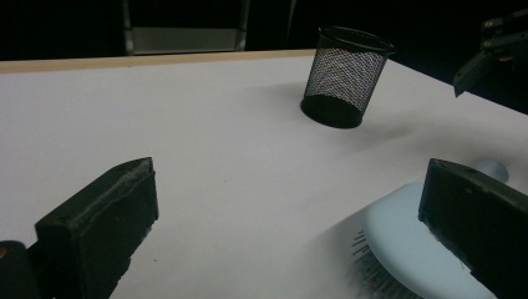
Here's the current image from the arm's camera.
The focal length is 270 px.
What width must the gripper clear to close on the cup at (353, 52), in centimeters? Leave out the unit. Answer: 7.3
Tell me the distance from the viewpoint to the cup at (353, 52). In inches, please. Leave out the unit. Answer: 11.1
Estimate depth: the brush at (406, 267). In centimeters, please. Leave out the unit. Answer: 13.6
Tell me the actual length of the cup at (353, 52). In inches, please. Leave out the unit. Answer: 4.7
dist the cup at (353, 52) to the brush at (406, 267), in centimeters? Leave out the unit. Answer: 21.7
